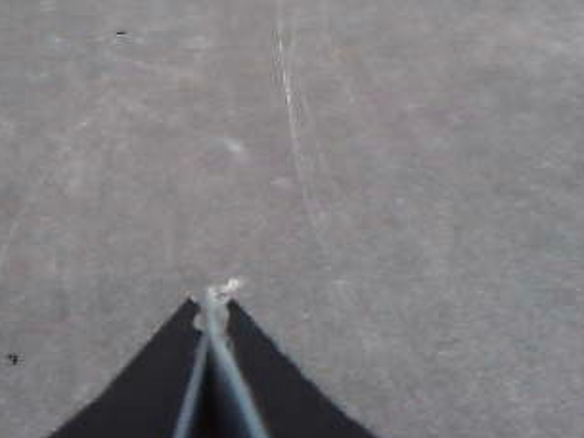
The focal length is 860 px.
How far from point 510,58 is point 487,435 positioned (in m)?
0.27

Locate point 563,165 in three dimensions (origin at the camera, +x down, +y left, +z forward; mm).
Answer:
(-25, -122, 400)

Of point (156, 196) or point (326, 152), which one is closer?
point (156, 196)

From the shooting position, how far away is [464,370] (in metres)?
0.29

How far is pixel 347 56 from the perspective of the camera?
47.6cm

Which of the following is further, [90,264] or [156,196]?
[156,196]

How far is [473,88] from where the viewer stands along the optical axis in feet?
1.49

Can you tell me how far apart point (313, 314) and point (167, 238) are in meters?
0.07

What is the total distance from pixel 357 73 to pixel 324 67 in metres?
0.02

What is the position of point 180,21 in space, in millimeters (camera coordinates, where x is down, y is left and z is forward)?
(-116, 65, 499)

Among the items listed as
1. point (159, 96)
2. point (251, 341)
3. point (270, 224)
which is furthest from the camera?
point (159, 96)

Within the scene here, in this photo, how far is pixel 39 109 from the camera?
0.41 metres

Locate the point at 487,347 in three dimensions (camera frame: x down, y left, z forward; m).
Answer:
(0.043, -0.066, 0.303)

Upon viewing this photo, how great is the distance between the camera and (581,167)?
0.40 m

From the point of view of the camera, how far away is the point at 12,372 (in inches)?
10.86

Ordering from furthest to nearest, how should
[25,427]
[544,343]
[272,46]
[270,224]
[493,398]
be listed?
[272,46] > [270,224] > [544,343] > [493,398] > [25,427]

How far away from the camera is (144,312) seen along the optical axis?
0.991ft

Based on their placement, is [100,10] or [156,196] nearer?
[156,196]

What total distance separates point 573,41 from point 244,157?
0.762 feet

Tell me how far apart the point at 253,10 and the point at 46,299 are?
27.3 centimetres

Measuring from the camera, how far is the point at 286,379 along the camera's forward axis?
0.339 ft

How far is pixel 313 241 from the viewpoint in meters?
0.34

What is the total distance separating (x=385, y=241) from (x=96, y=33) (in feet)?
0.76
